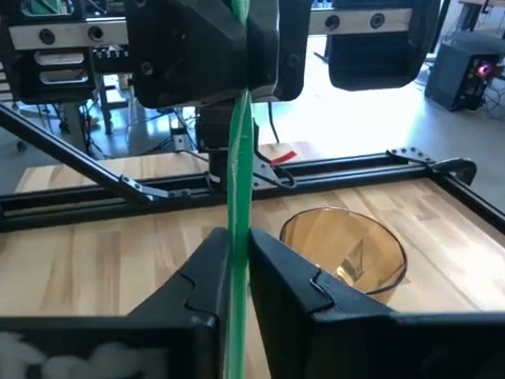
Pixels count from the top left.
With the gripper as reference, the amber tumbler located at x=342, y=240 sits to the right.
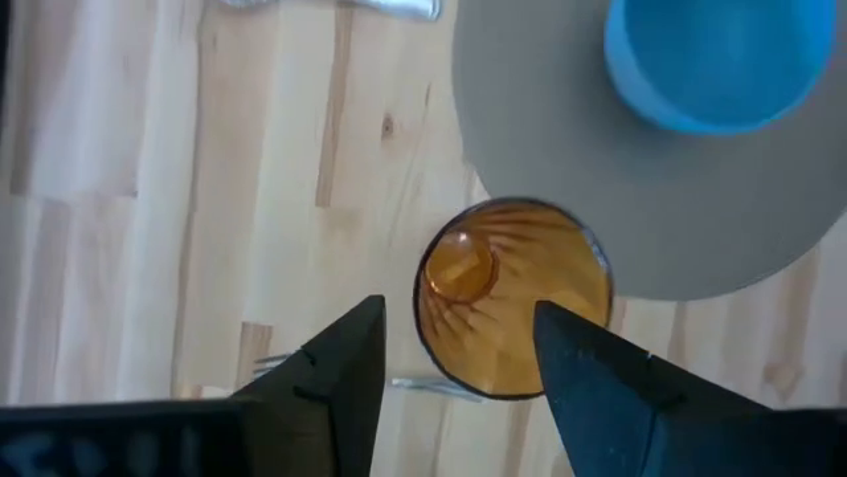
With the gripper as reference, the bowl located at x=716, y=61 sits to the right.
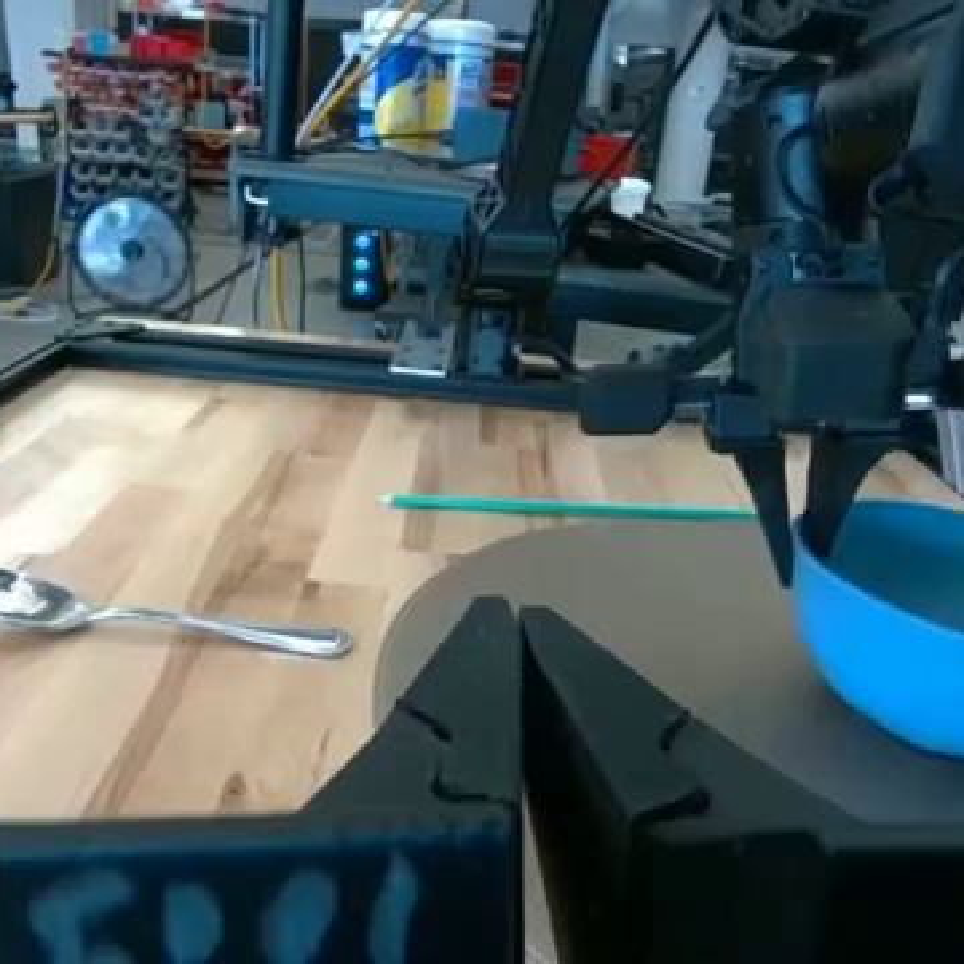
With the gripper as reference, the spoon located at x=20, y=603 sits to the left.
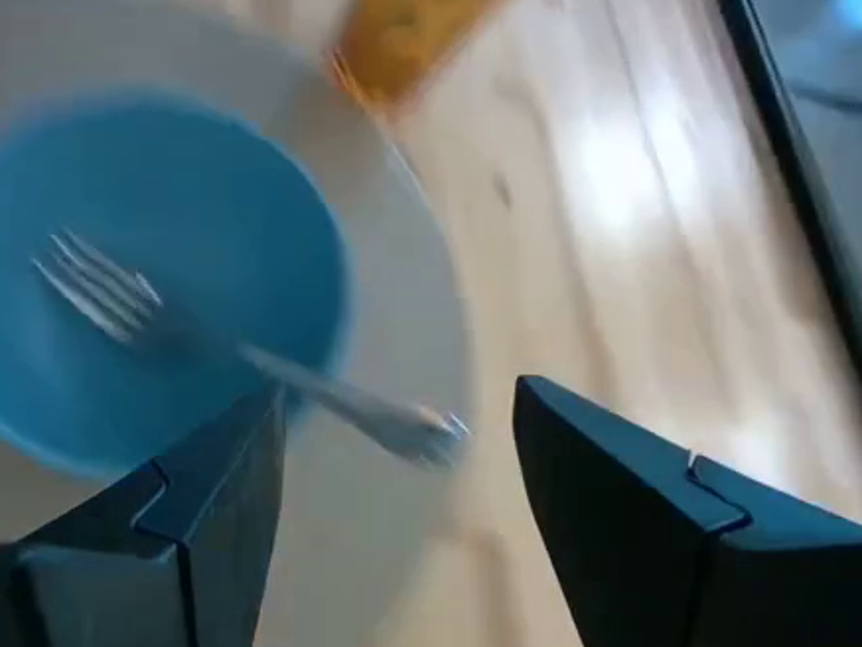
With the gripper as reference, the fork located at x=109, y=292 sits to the left.
